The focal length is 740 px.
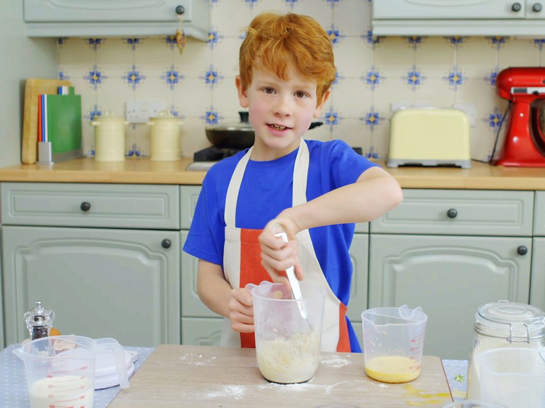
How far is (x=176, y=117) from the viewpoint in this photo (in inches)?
105

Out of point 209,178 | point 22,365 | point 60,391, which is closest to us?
point 60,391

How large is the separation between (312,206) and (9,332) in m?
1.72

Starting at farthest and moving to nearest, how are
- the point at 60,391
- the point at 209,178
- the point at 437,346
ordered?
1. the point at 437,346
2. the point at 209,178
3. the point at 60,391

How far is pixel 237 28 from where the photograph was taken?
2.70 meters

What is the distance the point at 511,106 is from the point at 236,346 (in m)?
1.71

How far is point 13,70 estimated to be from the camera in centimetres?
243

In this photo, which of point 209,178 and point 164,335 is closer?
point 209,178

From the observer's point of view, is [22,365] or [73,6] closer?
[22,365]

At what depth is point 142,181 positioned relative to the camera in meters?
2.23

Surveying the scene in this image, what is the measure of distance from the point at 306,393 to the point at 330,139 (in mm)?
1929

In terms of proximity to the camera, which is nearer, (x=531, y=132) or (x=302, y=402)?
(x=302, y=402)

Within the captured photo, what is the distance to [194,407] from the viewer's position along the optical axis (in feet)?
2.72

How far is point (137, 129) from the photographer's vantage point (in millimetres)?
2808

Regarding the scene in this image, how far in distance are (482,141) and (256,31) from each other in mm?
1750

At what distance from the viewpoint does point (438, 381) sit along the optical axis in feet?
2.93

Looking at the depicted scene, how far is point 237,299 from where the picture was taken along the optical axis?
1011mm

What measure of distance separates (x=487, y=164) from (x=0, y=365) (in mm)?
1937

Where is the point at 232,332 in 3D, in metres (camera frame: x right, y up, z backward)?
(-0.07, -0.21, -1.22)

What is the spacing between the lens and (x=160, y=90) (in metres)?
2.77

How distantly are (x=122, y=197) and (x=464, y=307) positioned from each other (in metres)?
1.09

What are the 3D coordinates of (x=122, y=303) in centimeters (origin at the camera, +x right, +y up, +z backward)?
(-47, -31, -232)

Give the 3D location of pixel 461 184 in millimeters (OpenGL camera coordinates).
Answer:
(552, 57, -2141)
